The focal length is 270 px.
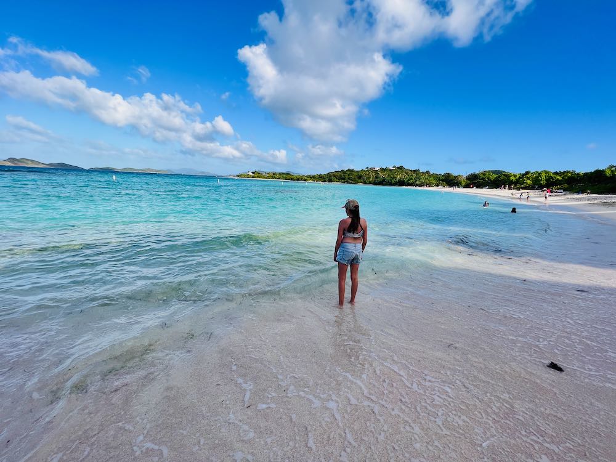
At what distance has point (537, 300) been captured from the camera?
254 inches

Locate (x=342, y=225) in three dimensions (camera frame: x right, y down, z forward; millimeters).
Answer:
(738, -113, 5895)

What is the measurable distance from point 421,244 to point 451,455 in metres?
11.8

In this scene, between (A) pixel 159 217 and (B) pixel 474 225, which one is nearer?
(A) pixel 159 217

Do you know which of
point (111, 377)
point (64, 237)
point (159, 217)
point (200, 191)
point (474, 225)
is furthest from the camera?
point (200, 191)

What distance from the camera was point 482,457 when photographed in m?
2.61

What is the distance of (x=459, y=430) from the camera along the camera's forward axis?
9.52ft

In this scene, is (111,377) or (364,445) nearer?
(364,445)

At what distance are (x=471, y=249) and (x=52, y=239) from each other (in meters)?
18.2

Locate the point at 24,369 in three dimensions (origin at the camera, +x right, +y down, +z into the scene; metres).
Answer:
(-4.03, 1.98, 3.89)

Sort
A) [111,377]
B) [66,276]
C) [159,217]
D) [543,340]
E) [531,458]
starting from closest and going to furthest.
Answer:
[531,458] → [111,377] → [543,340] → [66,276] → [159,217]

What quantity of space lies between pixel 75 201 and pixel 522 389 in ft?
109

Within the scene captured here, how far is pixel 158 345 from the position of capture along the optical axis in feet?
14.8

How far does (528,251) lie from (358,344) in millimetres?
12009

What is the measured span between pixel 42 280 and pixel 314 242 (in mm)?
9565

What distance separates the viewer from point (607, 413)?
3.10 m

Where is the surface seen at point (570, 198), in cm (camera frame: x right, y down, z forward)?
(5034, -621, 5244)

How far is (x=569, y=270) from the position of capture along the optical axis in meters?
8.96

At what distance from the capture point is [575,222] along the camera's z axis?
23.7 metres

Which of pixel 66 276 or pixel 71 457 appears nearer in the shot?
pixel 71 457

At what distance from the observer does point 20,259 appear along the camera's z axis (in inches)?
337

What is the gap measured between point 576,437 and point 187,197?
40470 millimetres

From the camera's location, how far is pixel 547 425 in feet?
9.68
